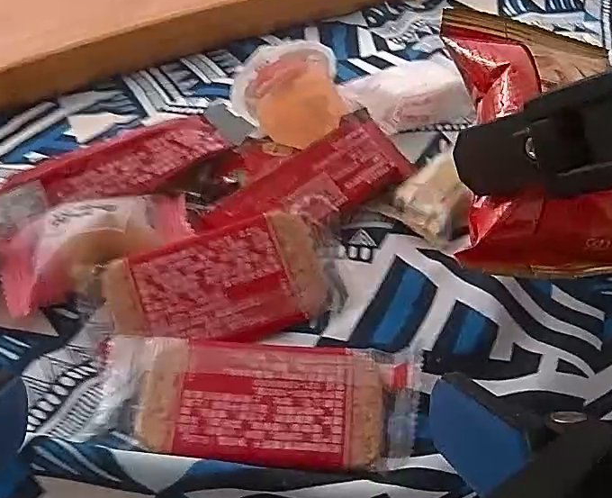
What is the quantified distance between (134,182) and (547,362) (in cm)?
15.5

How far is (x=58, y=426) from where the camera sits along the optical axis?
0.175m

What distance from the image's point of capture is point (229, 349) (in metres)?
0.186

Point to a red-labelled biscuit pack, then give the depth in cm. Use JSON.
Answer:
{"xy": [265, 402], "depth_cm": 17.7}

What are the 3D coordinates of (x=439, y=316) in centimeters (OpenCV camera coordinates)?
(4.1, 2.0, 20.1)

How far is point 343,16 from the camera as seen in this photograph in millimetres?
381

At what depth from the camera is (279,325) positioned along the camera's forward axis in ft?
0.646

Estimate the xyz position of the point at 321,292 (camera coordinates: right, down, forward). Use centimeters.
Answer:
(0.5, 1.3, 20.2)

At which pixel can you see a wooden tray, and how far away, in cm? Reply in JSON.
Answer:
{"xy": [94, 10], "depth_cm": 39.9}

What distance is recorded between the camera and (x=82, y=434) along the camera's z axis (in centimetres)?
17.3

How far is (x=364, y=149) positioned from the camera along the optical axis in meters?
0.239

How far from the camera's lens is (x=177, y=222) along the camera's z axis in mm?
219

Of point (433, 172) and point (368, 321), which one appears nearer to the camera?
point (368, 321)

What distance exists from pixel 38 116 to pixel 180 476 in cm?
21.9

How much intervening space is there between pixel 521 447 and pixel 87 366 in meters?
0.134

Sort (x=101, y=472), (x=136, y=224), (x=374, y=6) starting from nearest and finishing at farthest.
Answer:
(x=101, y=472) → (x=136, y=224) → (x=374, y=6)

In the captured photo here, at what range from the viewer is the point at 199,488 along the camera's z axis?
0.164m

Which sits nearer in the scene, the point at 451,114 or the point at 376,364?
the point at 376,364

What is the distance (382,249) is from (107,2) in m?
0.291
